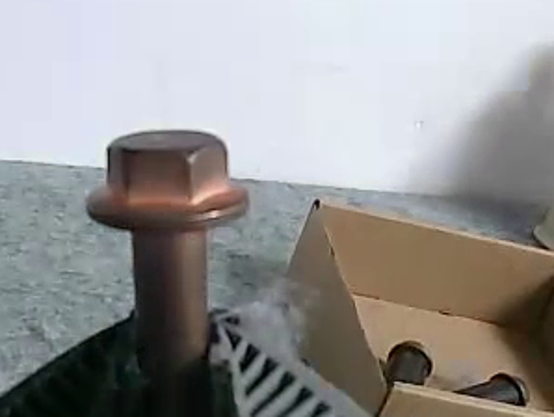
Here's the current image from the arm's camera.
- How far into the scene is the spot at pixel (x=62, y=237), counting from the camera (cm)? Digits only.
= 41.9
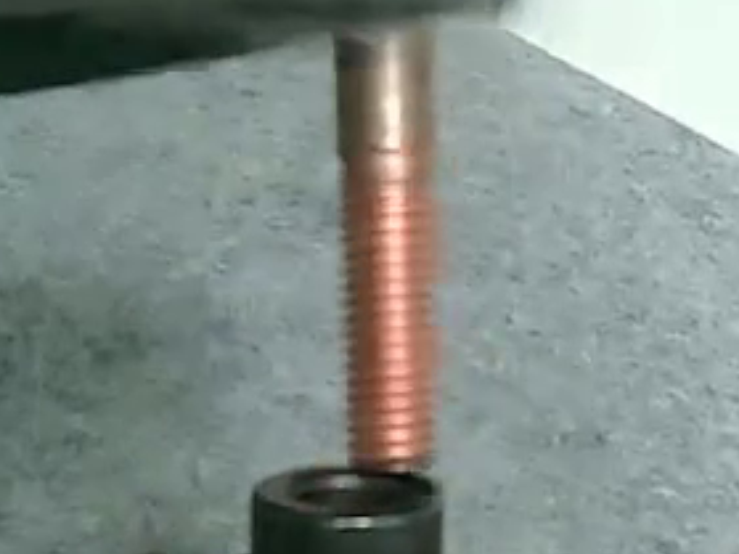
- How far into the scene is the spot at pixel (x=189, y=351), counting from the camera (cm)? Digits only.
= 31.6
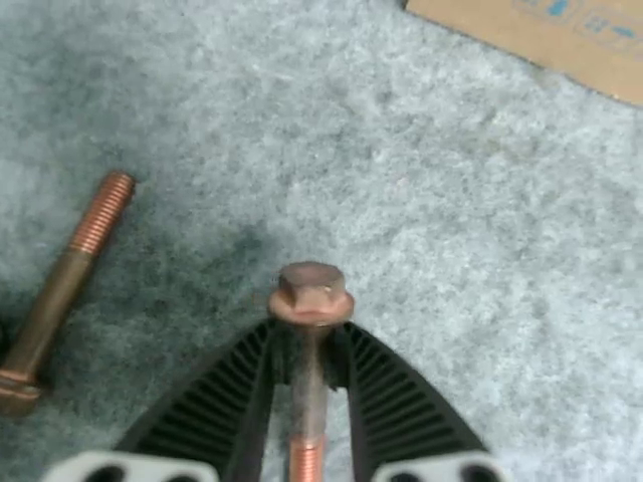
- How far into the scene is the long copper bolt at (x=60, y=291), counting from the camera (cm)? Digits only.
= 13.0
